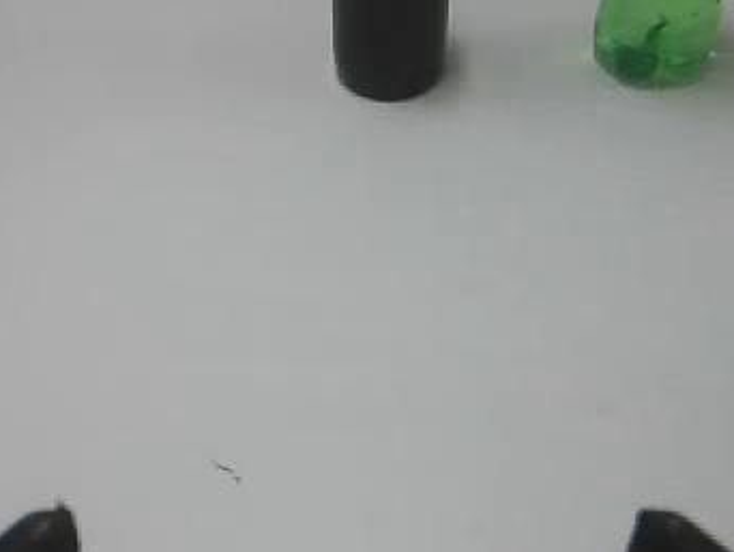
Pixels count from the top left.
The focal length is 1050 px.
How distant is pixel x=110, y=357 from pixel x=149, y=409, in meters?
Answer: about 0.032 m
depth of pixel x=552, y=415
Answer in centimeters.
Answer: about 41.2 cm
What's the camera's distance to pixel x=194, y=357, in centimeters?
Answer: about 43.0 cm
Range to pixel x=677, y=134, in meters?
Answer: about 0.533 m
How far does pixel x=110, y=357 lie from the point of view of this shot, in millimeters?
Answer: about 429 mm
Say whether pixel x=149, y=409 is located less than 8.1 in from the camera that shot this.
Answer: no
